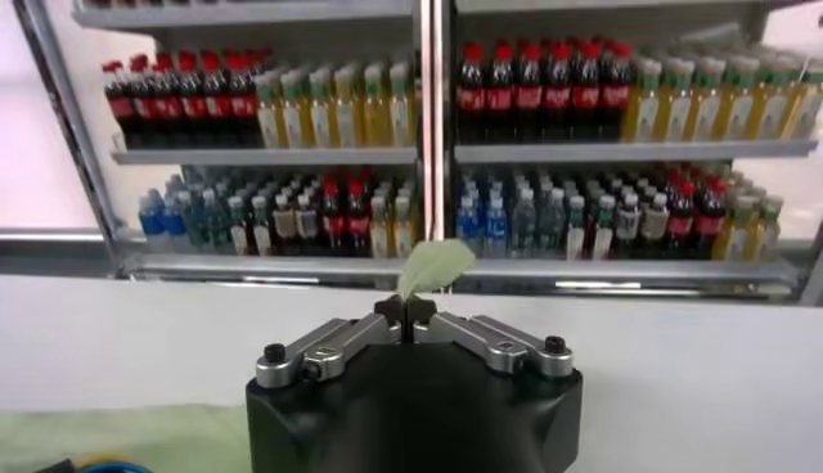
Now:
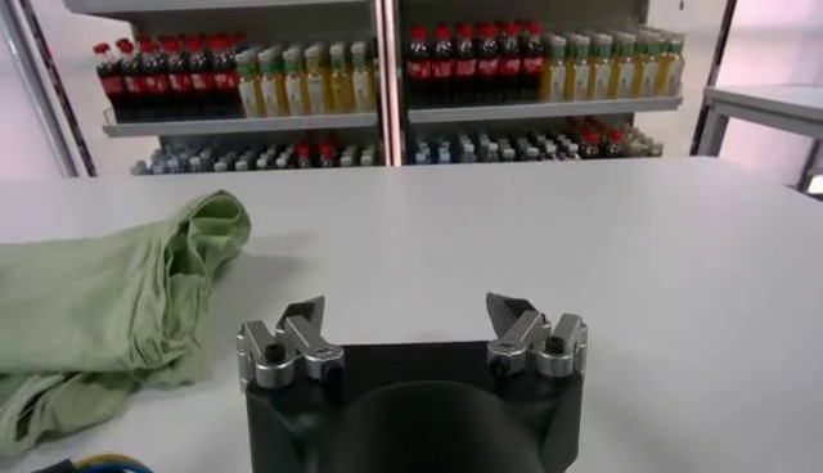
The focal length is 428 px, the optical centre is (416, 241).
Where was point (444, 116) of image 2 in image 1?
[499, 155]
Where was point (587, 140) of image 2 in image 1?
[678, 190]
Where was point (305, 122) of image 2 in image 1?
[332, 156]
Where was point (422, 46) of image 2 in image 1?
[476, 70]
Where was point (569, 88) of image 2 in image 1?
[661, 125]
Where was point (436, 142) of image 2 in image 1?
[486, 181]
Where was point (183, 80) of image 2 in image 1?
[196, 104]
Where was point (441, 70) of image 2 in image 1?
[499, 99]
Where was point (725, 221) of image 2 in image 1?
out of view
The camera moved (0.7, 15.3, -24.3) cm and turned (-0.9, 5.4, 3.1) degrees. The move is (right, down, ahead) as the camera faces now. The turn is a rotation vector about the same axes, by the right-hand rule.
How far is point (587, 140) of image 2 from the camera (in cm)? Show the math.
Match in image 1: (678, 190)
Lens distortion: small
With the camera's turn undone = (678, 190) rotated by (0.9, -5.4, -3.1) degrees = (623, 174)
Parallax in x = 623 - 587 = 36 px
Pixels from centre = 623 - 416 = 207 px
Depth = (focal length * move right - pixels from centre * move ahead) / parallax = (428 * 0.7 - 207 * (-24.3)) / 36 = (299.6 - (-5030.1)) / 36 = 5329.7 / 36 = 148.0 cm
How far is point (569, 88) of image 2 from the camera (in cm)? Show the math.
Match in image 1: (661, 125)
Lens distortion: small
With the camera's turn undone = (661, 125) rotated by (0.9, -5.4, -3.1) degrees = (605, 112)
Parallax in x = 605 - 569 = 36 px
Pixels from centre = 605 - 416 = 189 px
Depth = (focal length * move right - pixels from centre * move ahead) / parallax = (428 * 0.7 - 189 * (-24.3)) / 36 = (299.6 - (-4592.7)) / 36 = 4892.3 / 36 = 135.9 cm
